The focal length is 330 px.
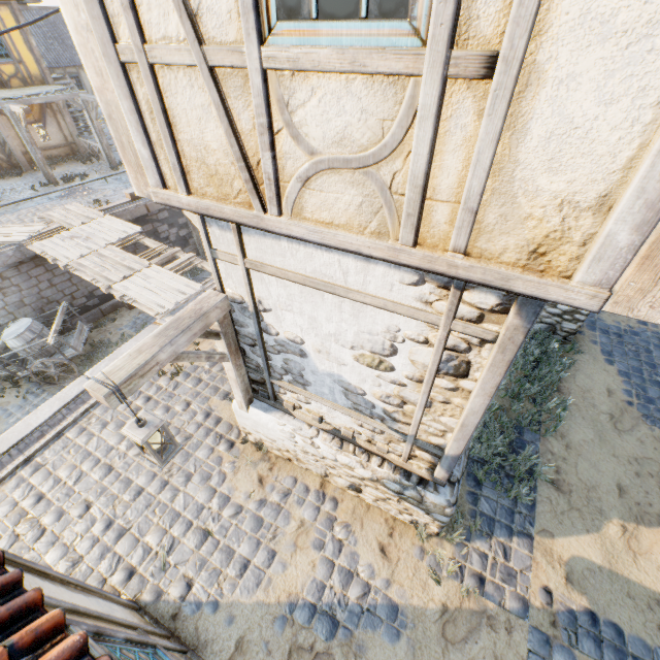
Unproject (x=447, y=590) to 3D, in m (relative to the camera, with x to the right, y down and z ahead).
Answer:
(1.45, 3.23, 4.10)

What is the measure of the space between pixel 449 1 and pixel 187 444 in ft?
19.9

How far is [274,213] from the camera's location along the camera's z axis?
2.41m

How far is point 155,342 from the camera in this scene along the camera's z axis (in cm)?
308

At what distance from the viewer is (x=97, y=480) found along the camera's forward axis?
5137 mm

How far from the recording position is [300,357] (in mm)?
3836

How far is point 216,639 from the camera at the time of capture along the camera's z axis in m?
3.79

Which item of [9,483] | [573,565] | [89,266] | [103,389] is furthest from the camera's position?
[89,266]

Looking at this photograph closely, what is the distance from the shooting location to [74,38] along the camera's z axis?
2.33m

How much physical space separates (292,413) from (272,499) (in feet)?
4.52

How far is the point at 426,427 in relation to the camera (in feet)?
11.6

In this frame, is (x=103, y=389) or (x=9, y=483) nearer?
(x=103, y=389)

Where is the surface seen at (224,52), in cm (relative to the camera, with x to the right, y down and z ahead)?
(-60, -158, 188)

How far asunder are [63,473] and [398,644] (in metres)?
5.36

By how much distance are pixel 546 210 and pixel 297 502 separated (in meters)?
4.76

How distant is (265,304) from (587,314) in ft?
21.8

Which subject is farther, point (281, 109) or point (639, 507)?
point (639, 507)

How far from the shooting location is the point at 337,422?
4.38 metres

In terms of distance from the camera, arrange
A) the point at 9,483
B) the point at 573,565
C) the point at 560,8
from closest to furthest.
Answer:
1. the point at 560,8
2. the point at 573,565
3. the point at 9,483

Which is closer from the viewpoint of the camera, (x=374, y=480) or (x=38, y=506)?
(x=374, y=480)

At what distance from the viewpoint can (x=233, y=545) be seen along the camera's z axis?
448 cm

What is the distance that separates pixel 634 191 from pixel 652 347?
801 centimetres

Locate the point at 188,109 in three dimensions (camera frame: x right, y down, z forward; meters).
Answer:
(-0.97, -1.51, 2.26)
